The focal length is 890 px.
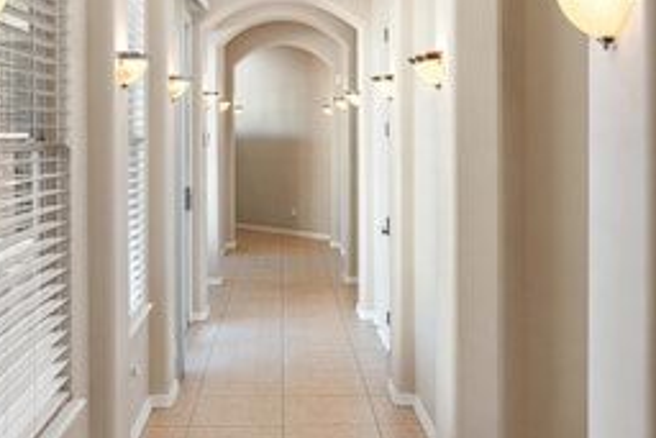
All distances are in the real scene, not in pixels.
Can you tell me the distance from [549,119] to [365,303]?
5.10 m

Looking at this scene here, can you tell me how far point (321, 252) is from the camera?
13987mm

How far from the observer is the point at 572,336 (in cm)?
432

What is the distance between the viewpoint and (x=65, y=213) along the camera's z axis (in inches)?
142

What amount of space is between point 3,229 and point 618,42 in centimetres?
195

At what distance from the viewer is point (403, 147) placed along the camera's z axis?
6050 mm

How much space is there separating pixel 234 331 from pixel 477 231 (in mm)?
4846

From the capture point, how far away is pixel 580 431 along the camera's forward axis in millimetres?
4374

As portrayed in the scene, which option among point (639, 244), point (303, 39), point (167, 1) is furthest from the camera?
point (303, 39)

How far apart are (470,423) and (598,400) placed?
1.73 meters

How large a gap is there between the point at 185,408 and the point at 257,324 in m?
2.75

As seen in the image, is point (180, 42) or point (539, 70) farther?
point (180, 42)

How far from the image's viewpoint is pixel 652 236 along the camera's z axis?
2110 millimetres

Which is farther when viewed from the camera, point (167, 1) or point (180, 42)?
point (180, 42)

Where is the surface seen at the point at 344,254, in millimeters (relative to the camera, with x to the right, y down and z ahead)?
(211, 450, 11952)

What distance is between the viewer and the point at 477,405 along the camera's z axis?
13.7 ft

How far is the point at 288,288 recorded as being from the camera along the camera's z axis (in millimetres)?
10836

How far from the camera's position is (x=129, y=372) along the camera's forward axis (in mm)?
4854

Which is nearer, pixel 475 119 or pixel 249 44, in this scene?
pixel 475 119

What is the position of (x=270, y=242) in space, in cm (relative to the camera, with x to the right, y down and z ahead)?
(-99, 36, 1523)

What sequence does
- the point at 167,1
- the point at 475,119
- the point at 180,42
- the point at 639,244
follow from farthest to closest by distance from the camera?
1. the point at 180,42
2. the point at 167,1
3. the point at 475,119
4. the point at 639,244

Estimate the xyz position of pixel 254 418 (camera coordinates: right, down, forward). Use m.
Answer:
(-0.48, 1.28, 5.96)

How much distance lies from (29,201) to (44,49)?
2.06 feet
